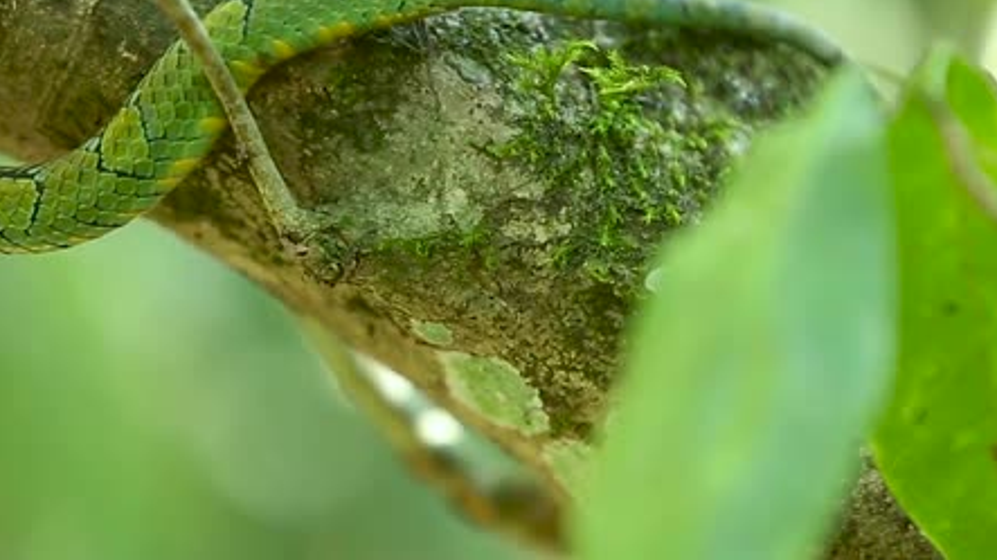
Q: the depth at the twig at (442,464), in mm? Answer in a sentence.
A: The depth of the twig at (442,464) is 571 mm.
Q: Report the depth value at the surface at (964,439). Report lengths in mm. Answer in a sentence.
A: Seen from the camera, the surface at (964,439) lies at a depth of 327 mm.
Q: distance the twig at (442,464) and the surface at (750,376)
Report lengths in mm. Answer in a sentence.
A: The estimated distance from the surface at (750,376) to the twig at (442,464) is 305 mm.
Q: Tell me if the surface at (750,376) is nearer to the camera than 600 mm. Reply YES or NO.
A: YES
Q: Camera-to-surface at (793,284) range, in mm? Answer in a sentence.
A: The camera is separated from the surface at (793,284) by 273 mm.
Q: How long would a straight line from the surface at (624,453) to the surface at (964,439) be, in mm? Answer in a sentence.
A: Measured in 3D, the distance from the surface at (624,453) to the surface at (964,439) is 73 mm.
